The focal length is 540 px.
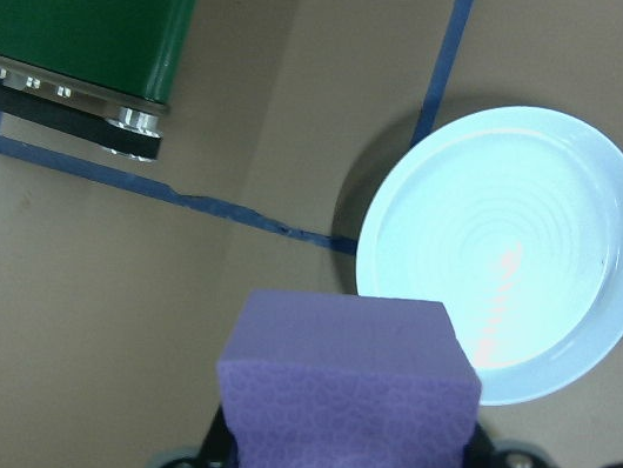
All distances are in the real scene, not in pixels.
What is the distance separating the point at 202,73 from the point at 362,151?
0.103 metres

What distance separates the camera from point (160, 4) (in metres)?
0.232

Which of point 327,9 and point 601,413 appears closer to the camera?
point 327,9

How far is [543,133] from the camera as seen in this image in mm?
324

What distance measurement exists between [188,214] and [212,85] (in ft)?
0.252

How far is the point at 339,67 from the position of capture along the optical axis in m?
0.314

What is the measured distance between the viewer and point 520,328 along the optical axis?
13.88 inches

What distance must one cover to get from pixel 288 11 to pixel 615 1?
0.196 metres

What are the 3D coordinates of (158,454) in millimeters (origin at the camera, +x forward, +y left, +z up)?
(351, 98, -141)

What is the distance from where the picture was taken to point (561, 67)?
1.075ft

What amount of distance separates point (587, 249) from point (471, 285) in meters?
0.077

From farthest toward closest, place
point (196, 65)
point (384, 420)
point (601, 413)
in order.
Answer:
point (601, 413), point (196, 65), point (384, 420)

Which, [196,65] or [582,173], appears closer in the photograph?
[196,65]

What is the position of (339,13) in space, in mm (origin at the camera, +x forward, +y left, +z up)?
(308, -16, 126)

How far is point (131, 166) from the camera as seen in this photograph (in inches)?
12.31

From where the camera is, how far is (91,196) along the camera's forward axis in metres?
0.314

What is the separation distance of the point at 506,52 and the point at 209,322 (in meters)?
0.242

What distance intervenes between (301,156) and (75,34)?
0.139 m

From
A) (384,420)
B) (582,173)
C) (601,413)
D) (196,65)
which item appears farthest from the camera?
(601,413)

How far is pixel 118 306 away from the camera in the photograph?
0.329m

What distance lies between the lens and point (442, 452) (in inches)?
5.09

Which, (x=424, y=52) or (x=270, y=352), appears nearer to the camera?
(x=270, y=352)

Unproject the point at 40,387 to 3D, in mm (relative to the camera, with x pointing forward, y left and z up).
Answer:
(334, 167, -94)
